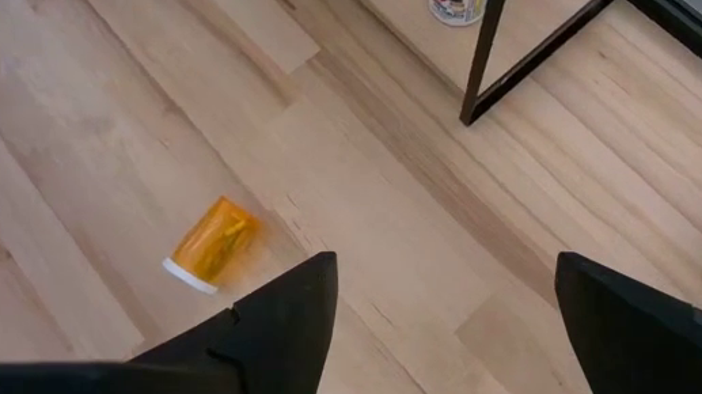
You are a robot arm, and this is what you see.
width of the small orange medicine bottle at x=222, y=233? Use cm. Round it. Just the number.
4

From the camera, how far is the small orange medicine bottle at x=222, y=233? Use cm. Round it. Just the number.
34

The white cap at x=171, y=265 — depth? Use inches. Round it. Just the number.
13

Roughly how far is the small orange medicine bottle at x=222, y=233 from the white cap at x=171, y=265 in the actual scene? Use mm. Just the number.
42

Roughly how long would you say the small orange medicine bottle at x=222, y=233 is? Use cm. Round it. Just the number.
7

